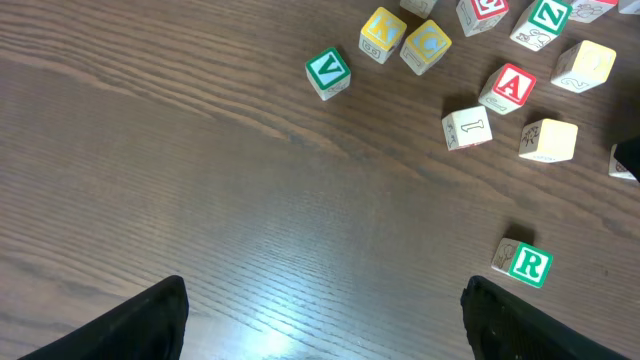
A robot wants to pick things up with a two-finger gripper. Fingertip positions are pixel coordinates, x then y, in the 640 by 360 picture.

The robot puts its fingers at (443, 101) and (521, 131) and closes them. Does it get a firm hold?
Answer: No

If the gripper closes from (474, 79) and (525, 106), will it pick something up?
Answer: Yes

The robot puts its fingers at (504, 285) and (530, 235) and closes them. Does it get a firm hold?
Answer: Yes

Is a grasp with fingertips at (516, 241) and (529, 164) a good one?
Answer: No

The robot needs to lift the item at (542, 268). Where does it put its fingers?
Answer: [[497, 298], [533, 221]]

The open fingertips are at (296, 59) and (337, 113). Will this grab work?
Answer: Yes

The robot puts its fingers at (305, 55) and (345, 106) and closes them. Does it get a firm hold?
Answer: Yes

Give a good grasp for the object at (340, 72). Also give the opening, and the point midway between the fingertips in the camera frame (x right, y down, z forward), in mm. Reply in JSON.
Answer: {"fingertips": [[303, 94], [351, 63]], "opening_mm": 54, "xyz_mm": [5, -95, 305]}

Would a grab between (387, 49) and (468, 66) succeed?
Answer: No

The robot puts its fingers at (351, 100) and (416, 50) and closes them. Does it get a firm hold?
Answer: No

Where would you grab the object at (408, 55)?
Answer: [[399, 81], [450, 31]]

